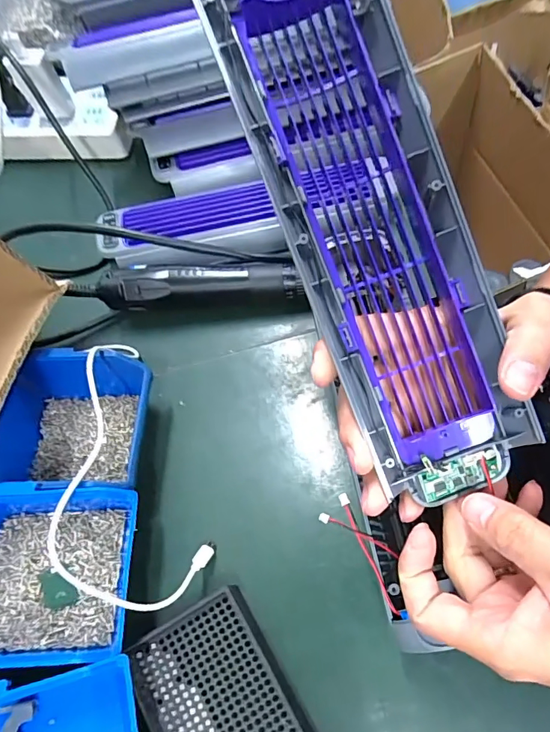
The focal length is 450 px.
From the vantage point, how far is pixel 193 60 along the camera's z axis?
49.2 centimetres

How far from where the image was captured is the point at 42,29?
0.67m

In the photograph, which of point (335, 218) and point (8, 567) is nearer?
point (335, 218)

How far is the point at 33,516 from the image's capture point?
372 millimetres

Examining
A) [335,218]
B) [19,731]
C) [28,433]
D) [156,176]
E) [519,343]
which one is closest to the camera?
[519,343]

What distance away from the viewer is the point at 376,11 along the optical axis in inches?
9.66

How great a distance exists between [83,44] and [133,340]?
10.05 inches

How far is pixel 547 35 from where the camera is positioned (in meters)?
1.54

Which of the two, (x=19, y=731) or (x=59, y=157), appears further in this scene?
(x=59, y=157)

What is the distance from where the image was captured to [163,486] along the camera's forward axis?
0.39m

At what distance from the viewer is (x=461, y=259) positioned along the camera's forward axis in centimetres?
22.7

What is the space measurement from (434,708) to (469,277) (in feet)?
0.96

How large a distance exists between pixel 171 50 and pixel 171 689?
54.1 centimetres

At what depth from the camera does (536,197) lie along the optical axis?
2.905ft

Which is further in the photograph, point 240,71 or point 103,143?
point 103,143

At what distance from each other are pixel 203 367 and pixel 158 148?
0.24 m

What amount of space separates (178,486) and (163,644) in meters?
0.12

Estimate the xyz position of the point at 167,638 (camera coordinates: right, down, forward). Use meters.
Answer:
(-0.079, 0.202, 0.314)

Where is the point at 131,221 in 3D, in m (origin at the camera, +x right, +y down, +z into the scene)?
(-0.137, -0.136, 0.521)

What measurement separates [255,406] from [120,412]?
0.12m

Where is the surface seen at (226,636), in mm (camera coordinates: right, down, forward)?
(-35, 199, 305)

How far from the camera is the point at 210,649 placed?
11.96 inches

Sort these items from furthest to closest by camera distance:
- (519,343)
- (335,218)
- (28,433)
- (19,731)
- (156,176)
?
(156,176) → (28,433) → (19,731) → (335,218) → (519,343)
